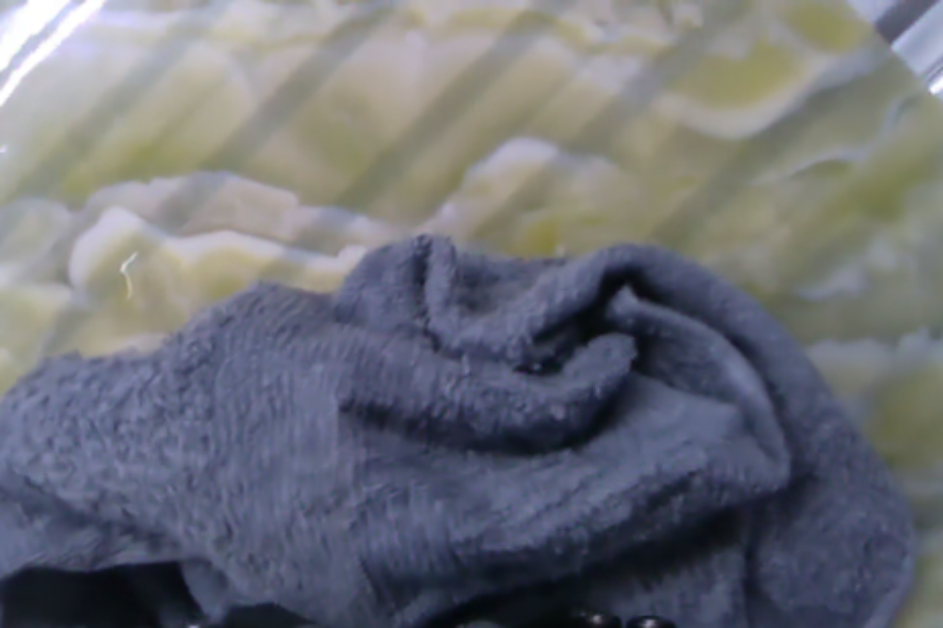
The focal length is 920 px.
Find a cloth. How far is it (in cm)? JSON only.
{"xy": [421, 442], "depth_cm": 22.1}
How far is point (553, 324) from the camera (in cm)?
22.6
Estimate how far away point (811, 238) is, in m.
0.291
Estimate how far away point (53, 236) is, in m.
0.316
